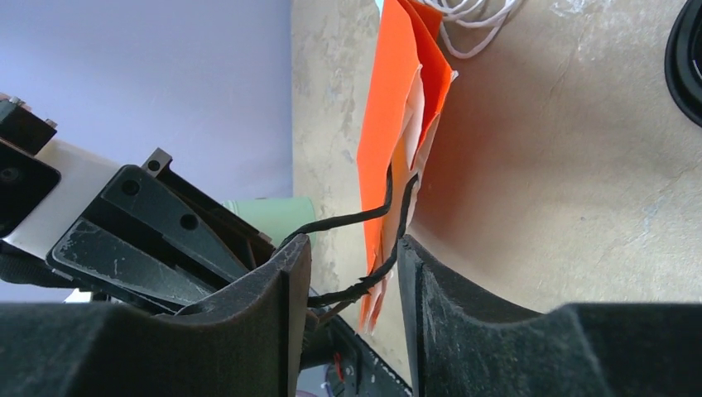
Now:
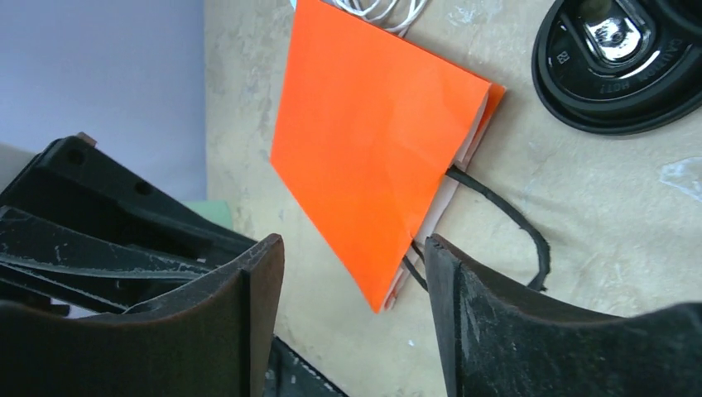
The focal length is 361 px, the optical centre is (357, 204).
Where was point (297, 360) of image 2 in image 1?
[377, 360]
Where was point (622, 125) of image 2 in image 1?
out of view
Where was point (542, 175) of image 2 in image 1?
[674, 194]
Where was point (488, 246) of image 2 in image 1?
[596, 270]
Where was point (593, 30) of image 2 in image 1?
out of view
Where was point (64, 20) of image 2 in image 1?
[175, 36]
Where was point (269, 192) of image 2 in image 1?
[351, 192]
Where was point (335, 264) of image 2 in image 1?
hidden
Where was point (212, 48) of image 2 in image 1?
[298, 50]
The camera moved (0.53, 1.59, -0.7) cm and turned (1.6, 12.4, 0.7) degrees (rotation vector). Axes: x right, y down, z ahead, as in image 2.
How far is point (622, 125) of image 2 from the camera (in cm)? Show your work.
Same point in image 1: out of view, so can't triangulate
Depth ≈ 17.4 cm
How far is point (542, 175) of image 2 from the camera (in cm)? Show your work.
Same point in image 1: (674, 194)
Lens distortion: small
Corrected for the turn = (674, 194) rotated by (-1.6, -12.4, -0.7) degrees = (556, 202)
Disparity in y = 202 − 175 = 27 px
Pixels from centre = 202 − 204 = -2 px
Depth = (focal length × move down − pixels from centre × move ahead) / disparity = (361 × 1.59 − (-2) × (-0.7)) / 27 = (573.99 − 1.4) / 27 = 572.59 / 27 = 21.2 cm
